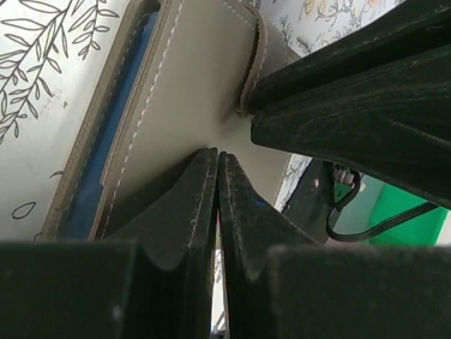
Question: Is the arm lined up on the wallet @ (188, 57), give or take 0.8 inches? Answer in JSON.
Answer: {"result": false}

